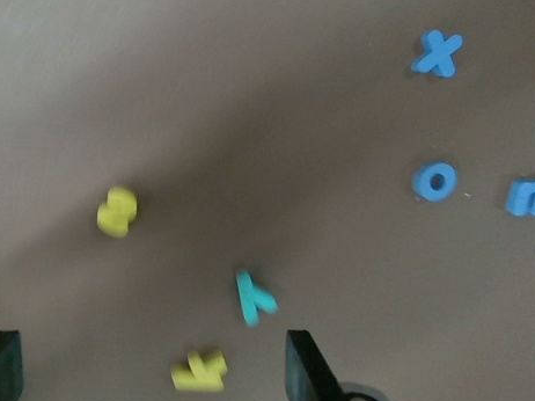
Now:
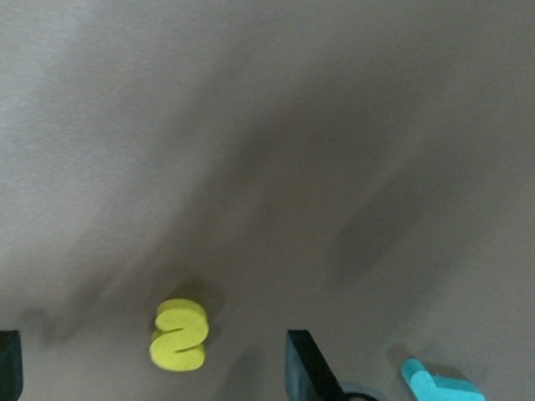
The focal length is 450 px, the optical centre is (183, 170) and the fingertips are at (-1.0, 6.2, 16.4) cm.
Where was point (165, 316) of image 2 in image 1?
[113, 196]
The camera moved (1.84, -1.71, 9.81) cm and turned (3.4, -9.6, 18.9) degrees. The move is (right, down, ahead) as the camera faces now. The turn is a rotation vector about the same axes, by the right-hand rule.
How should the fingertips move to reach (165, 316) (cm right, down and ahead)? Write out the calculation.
Match in image 1: (113, 196)
Lens distortion: small
Corrected for the turn = (113, 196) rotated by (-3.4, 9.6, -18.9) degrees = (204, 231)
Parallax in y = 231 - 316 = -85 px
Pixels from centre = 231 - 170 = 61 px
Depth = (focal length × move down - pixels from centre × move ahead) / parallax = (450 × (-1.71) - 61 × 9.81) / (-85) = (-769.5 - 598.41) / (-85) = -1367.91 / (-85) = 16.1 cm
Right of the camera = (x - centre x) × depth / focal length = (165 - 183) × 16.1 / 450 = -0.6 cm
Down from the camera = (y - centre y) × depth / focal length = (316 - 170) × 16.1 / 450 = 5.2 cm
From the fingertips = (right, down, depth) - fingertips = (-0.6, 5.2, 16.1) - (-1.0, 6.2, 16.4) = (0.4, -1.0, -0.3) cm
Between the fingers? yes
